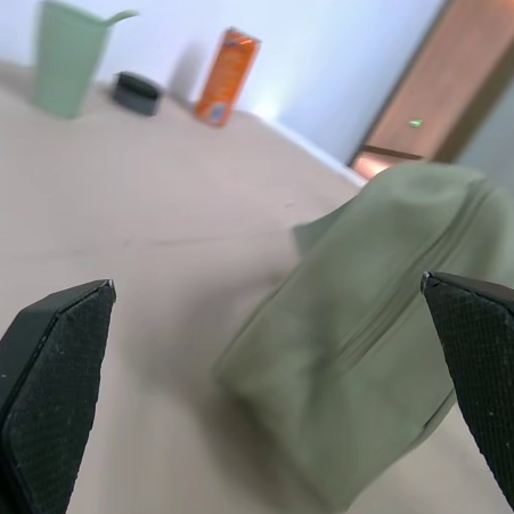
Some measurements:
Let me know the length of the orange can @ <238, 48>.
Probably 14.2 cm.

